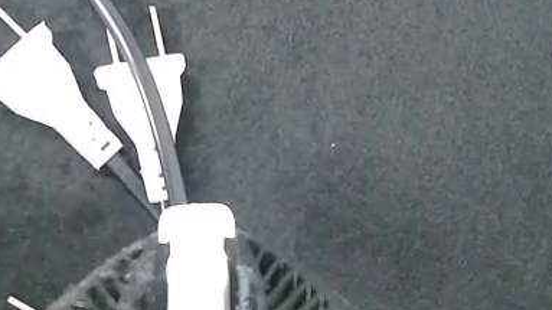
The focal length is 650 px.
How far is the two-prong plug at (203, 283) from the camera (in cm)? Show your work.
True size ≈ 1.1 cm
Opposite edges: (167, 283), (228, 283)
Size in pixels = 228 − 167 = 61 px
Depth = focal length × true size / size in pixels = 650 × 1.1 / 61 = 11.7 cm
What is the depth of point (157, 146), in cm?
17.0
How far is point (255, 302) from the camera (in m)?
0.114
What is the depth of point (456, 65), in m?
0.194
